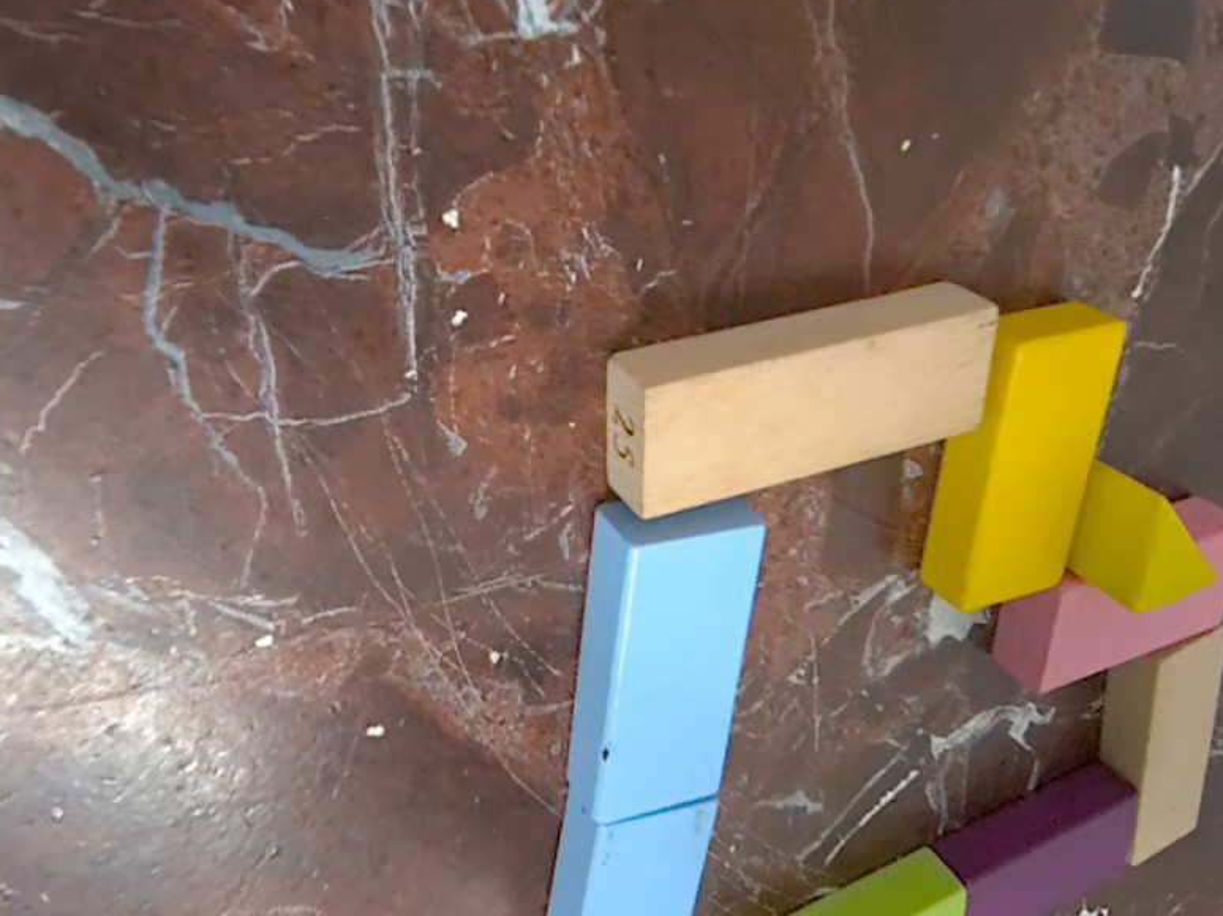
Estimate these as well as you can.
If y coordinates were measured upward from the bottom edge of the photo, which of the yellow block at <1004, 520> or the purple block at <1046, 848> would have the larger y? the yellow block
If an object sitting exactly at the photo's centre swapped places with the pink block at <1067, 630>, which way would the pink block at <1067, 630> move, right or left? left
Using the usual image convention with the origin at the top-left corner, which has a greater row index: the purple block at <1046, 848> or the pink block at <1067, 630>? the purple block
